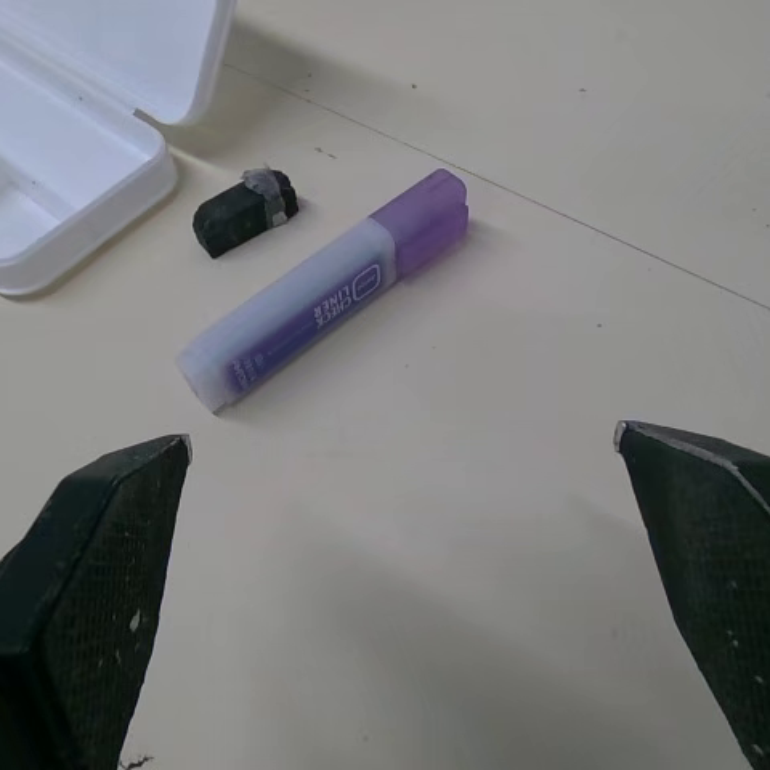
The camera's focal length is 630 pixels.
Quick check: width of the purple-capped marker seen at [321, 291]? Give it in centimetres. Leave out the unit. 2.3
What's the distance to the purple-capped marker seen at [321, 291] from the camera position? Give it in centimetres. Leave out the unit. 19.7
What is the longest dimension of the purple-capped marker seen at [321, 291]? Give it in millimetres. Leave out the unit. 112
